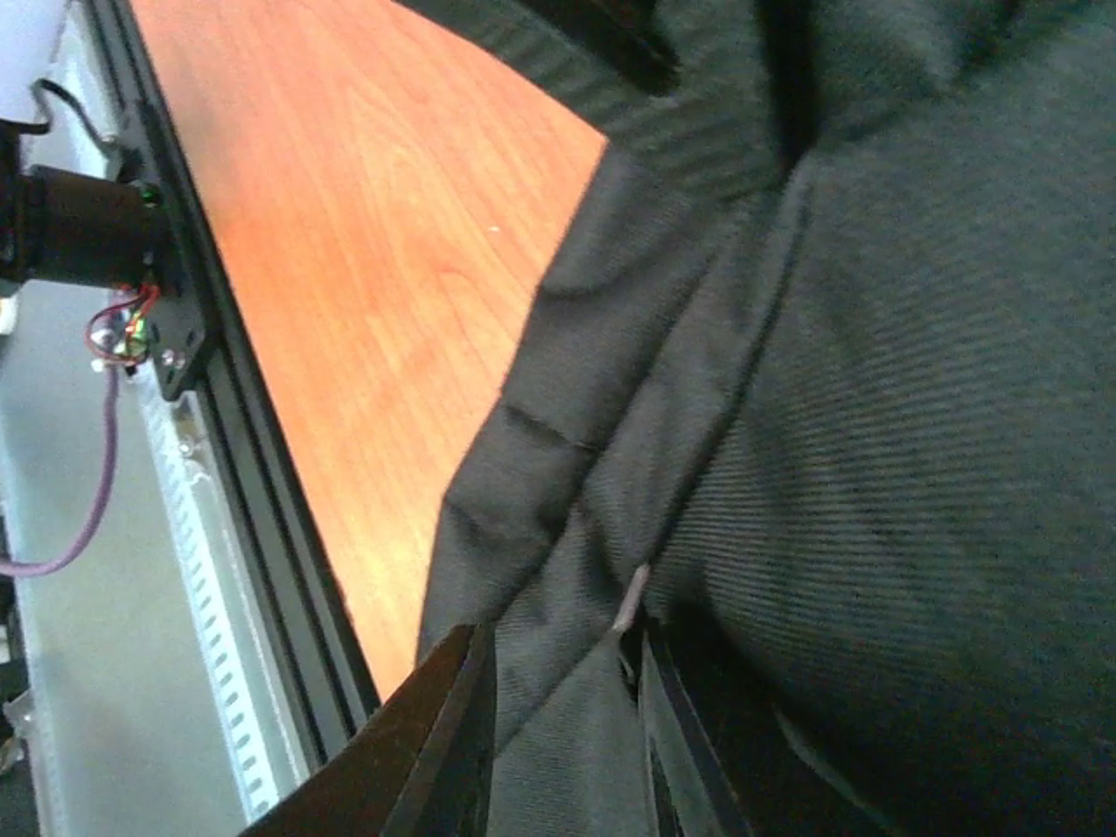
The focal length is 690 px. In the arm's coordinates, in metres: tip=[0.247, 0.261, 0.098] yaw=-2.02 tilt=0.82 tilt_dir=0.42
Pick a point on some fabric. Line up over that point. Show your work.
Fabric: at (808, 387)
Where the gripper would land: (623, 638)
Offset right in the image ≈ 0.033 m
Offset up in the image ≈ 0.036 m
Image right, in the arm's axes = (cos(yaw), sin(yaw)) = (cos(-2.02), sin(-2.02)) = (-0.434, -0.901)
Image up, in the arm's axes = (-sin(yaw), cos(yaw)) = (0.901, -0.434)
Move = offset right × image right + offset up × image up = 0.033 × (-0.434, -0.901) + 0.036 × (0.901, -0.434) = (0.018, -0.045) m
Goal = tip + move = (0.247, 0.261) + (0.018, -0.045) = (0.265, 0.216) m
Distance to move = √(0.018² + (-0.045)²) = 0.048 m
Lined up before the move (within 0.02 m)? 0.048 ≥ 0.02, so no
